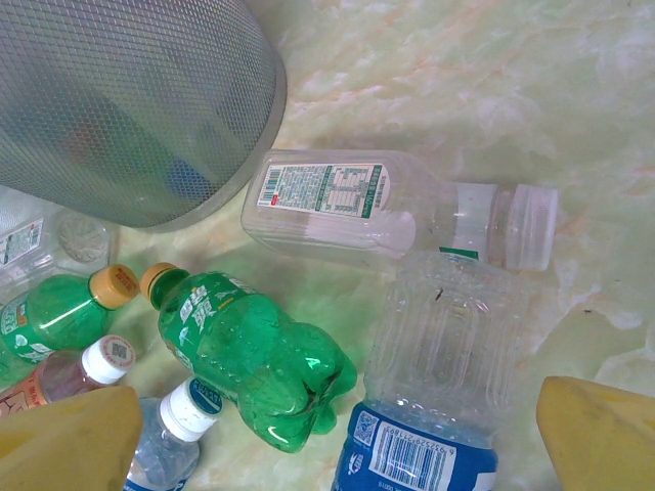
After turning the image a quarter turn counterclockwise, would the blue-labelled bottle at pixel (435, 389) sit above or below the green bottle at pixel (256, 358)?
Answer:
above
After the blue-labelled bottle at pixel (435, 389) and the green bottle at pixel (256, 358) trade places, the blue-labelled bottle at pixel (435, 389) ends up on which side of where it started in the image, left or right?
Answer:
left
